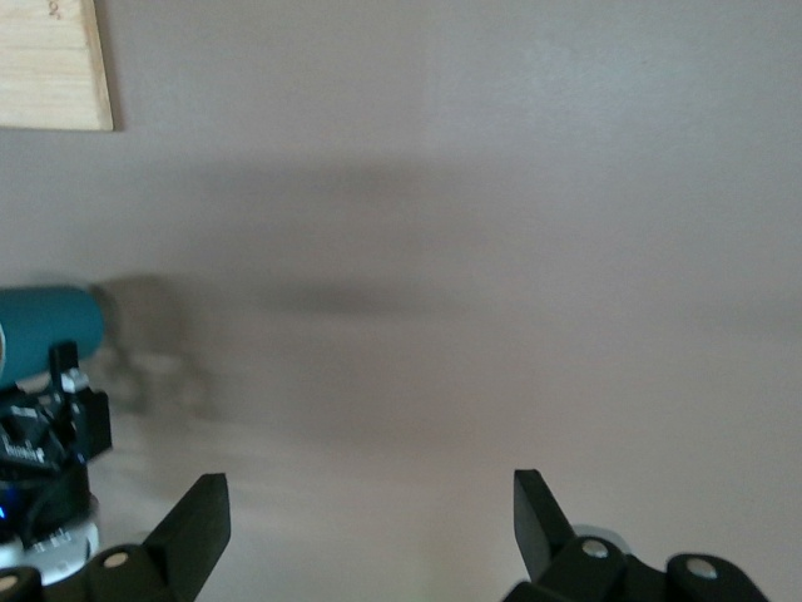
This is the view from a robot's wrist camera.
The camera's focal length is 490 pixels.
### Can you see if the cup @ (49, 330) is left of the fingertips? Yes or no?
yes

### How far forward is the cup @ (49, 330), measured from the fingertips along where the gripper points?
25.3 cm

